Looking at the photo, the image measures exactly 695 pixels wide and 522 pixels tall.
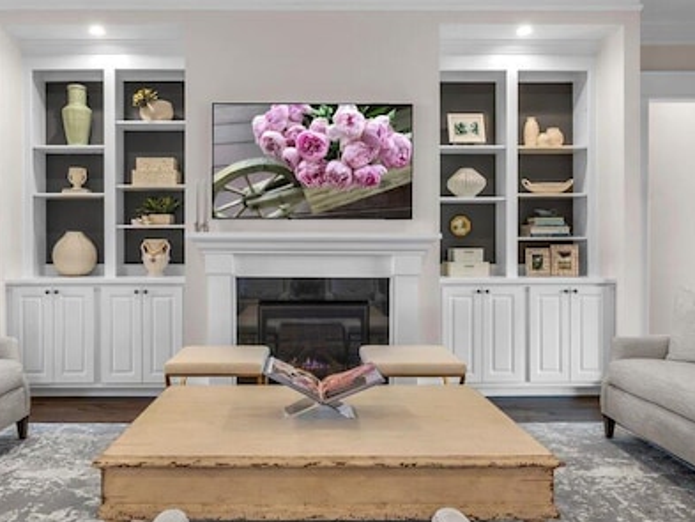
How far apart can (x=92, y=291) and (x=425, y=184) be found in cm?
247

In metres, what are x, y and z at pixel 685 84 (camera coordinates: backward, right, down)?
(-5.15, 2.65, -1.40)

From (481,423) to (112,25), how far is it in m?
3.63

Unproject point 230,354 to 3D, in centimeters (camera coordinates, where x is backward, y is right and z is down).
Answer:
(-355, -67, 53)

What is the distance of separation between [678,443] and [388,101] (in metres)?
2.69

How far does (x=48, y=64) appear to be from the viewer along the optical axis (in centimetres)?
459

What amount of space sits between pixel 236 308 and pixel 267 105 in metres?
1.42

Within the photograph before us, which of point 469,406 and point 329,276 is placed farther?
point 329,276

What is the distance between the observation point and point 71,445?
3.27 m

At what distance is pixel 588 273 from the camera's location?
4918mm

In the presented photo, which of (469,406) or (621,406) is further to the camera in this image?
(621,406)

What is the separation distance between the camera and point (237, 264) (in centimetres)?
425

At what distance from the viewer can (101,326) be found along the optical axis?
4380 millimetres

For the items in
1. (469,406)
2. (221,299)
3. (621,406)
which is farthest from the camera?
(221,299)

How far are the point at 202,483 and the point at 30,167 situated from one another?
3661 millimetres

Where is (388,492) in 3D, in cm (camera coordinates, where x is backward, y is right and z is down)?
(-186, 12, 68)

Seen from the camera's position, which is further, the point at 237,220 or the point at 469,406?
the point at 237,220

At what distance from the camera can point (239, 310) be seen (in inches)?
171

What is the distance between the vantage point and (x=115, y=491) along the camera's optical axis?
1.79 m

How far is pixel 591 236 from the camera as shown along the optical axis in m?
4.87

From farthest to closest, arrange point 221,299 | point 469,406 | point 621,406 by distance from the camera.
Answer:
point 221,299
point 621,406
point 469,406

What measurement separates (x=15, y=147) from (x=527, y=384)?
13.4 feet

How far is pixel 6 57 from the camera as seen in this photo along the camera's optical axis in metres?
4.29
